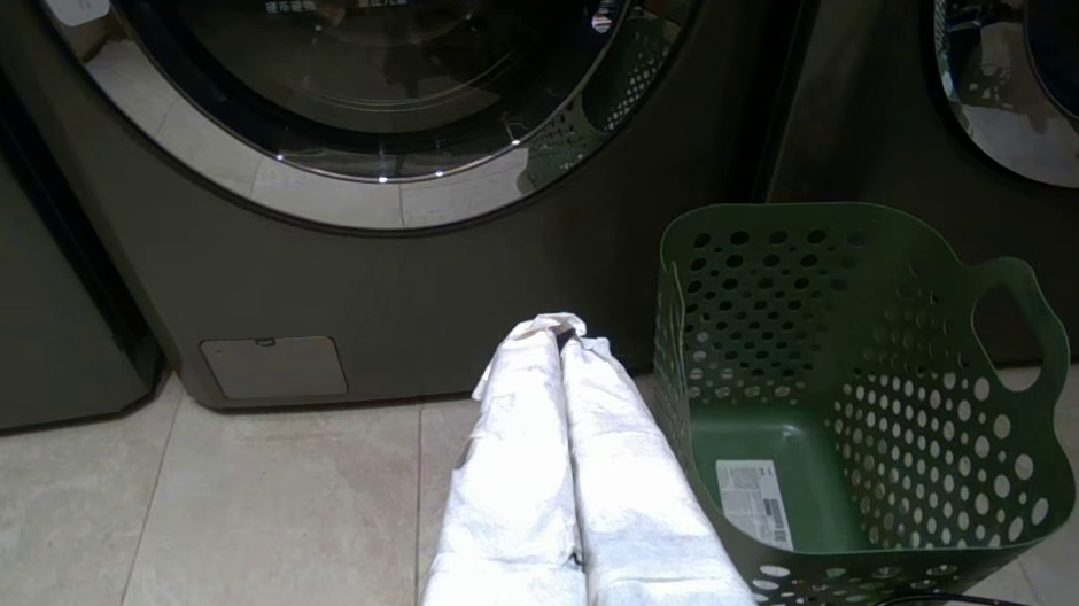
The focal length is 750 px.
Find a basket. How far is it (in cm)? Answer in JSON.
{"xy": [879, 466], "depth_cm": 78.9}
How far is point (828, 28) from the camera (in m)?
0.654
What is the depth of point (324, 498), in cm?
91.1
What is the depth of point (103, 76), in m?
0.611
